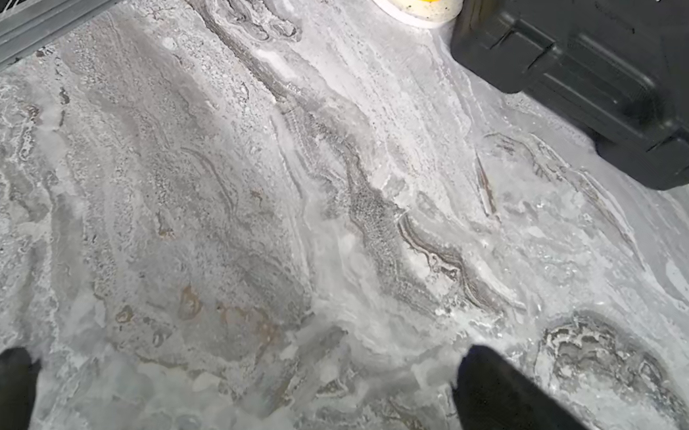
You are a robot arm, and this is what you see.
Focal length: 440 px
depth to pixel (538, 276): 36cm
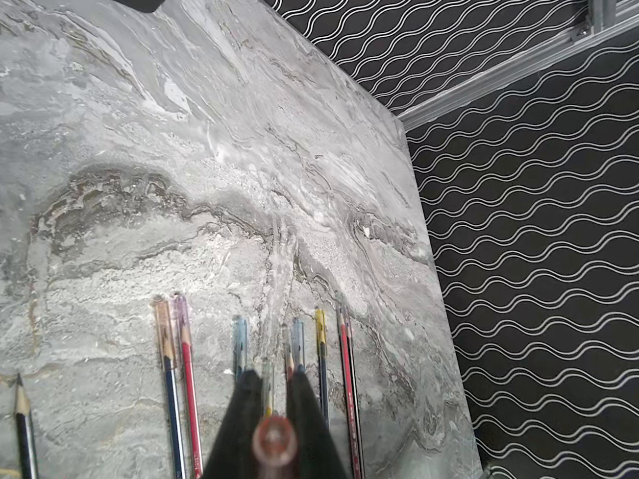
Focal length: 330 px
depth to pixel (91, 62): 23cm
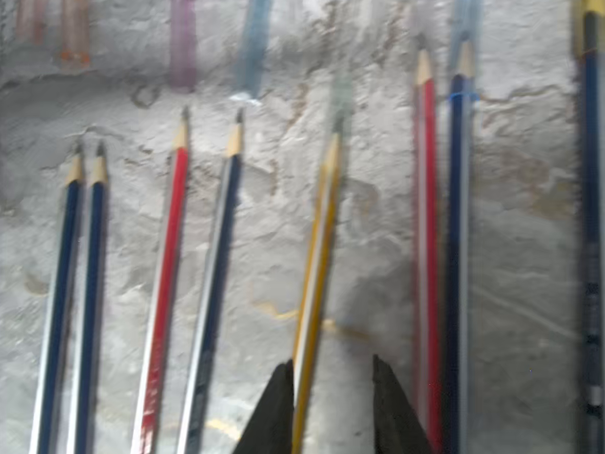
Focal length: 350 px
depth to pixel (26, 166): 18cm
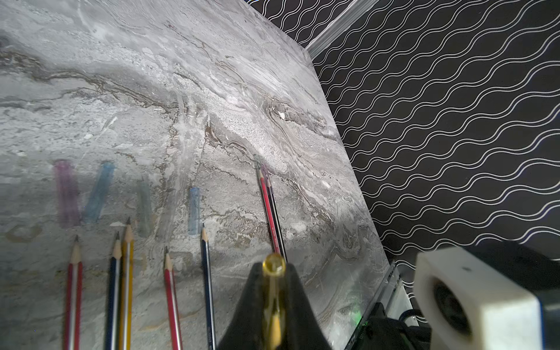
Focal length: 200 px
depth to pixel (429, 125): 51cm
